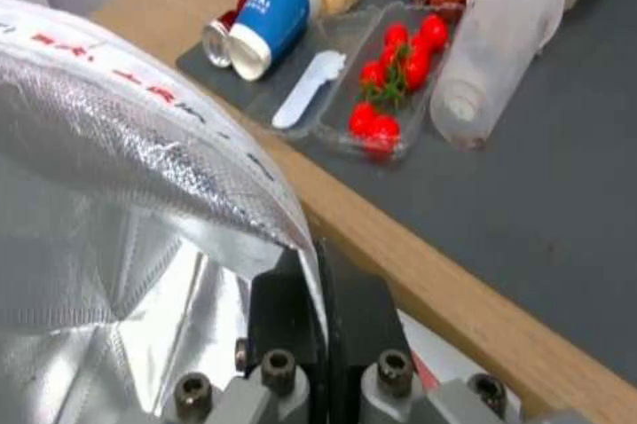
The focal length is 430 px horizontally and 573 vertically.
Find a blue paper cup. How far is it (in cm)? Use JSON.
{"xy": [283, 3], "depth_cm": 51.9}
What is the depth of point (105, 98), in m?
0.122
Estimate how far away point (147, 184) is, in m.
0.128
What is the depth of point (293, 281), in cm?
11.5
